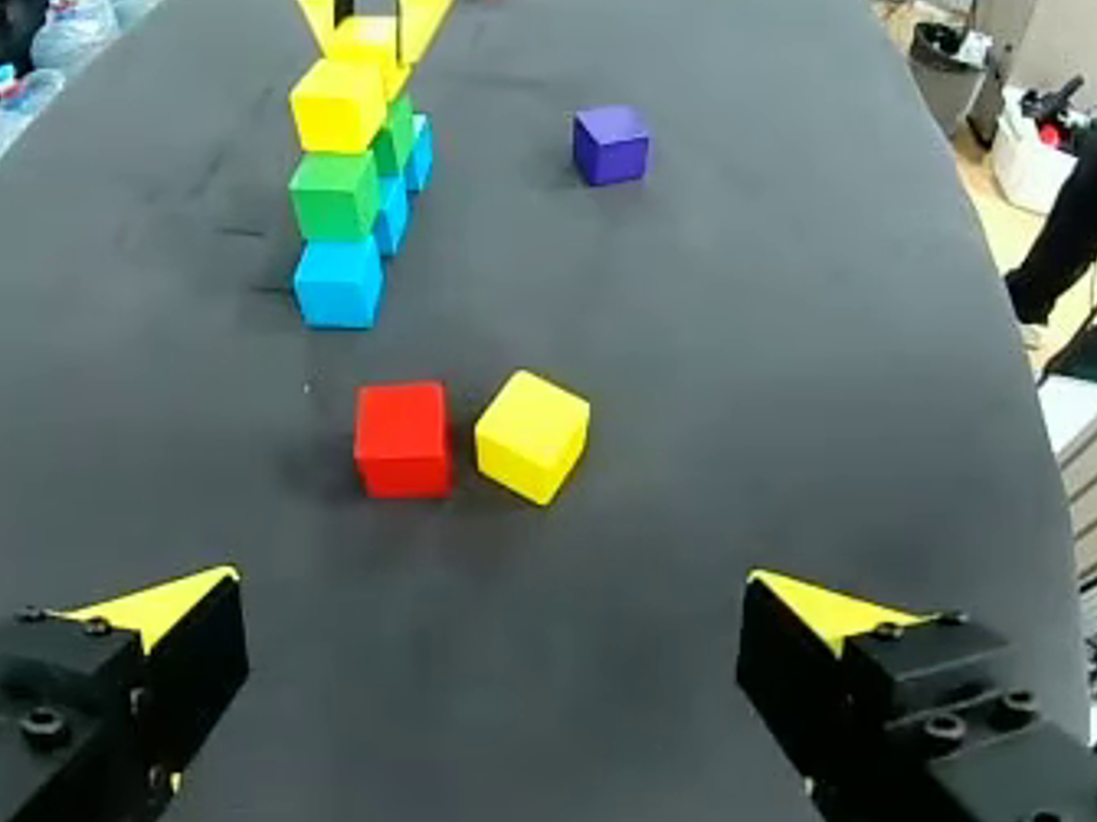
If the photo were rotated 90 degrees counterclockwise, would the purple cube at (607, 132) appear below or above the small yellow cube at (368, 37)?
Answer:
above
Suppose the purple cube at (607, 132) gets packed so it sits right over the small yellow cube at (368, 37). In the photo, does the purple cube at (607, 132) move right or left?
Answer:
left
